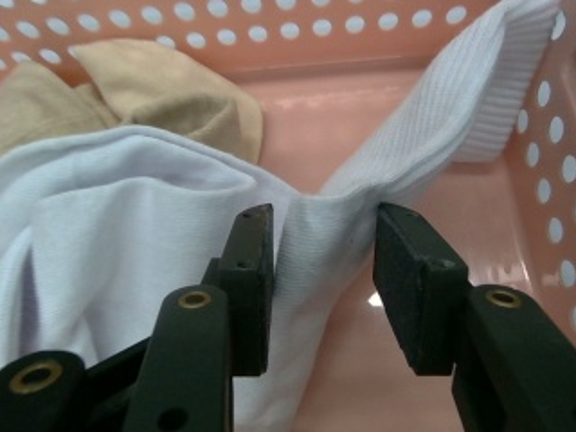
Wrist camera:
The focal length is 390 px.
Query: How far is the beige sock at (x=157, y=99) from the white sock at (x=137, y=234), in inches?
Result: about 2.8 in
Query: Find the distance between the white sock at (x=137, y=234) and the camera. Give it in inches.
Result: about 4.6 in
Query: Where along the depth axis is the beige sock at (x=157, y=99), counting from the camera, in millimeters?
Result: about 161 mm
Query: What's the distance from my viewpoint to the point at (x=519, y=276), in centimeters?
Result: about 14.4 cm
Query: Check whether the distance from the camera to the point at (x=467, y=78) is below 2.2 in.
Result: nope
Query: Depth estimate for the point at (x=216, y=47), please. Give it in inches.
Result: about 7.4 in
